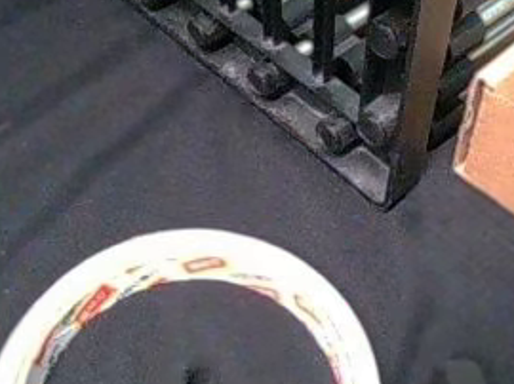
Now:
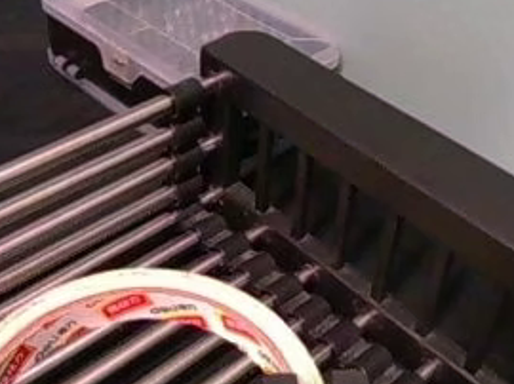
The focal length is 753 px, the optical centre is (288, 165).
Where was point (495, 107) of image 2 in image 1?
out of view
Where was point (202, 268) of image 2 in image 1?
out of view
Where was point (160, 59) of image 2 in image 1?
out of view
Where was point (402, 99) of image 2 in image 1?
out of view
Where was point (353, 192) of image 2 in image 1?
out of view
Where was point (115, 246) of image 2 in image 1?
out of view
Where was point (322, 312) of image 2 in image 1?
out of view
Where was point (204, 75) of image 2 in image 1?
out of view
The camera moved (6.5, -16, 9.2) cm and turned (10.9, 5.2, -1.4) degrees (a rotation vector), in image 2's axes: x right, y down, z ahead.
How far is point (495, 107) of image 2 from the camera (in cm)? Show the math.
Match in image 1: out of view, so can't triangulate
Depth by eye ~ 34.8 cm
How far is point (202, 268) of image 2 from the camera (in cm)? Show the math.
Match in image 1: out of view, so can't triangulate
Depth by eye ~ 31.6 cm
